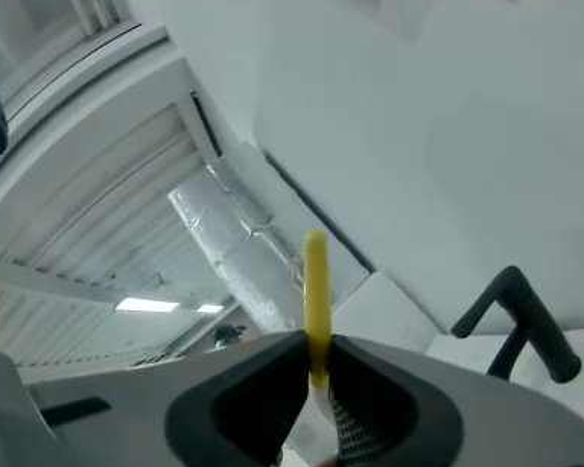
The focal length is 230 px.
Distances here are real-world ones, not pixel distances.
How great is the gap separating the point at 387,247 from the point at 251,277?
40.3cm

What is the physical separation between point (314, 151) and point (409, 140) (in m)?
0.296

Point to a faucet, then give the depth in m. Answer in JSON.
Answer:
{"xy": [526, 321], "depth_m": 0.162}

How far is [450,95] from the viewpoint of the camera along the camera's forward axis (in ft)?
0.667

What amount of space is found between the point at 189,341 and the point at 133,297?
338.8 cm

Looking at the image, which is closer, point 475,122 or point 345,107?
point 475,122

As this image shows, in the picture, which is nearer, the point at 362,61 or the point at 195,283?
the point at 362,61

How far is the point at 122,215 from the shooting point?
6.258 feet

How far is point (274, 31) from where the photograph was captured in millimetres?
380

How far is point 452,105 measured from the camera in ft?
0.688

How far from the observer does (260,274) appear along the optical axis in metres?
0.695

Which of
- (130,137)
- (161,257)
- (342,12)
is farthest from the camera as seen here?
(161,257)

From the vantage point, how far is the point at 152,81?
39.36 inches

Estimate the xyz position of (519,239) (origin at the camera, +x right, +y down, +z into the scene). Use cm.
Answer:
(30.2, 1.1, 22.0)

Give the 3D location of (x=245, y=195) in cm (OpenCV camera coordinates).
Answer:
(-16.1, -13.0, 78.3)

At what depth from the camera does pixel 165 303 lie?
3199 millimetres

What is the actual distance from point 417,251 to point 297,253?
1.204 ft

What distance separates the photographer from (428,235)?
38.5 centimetres
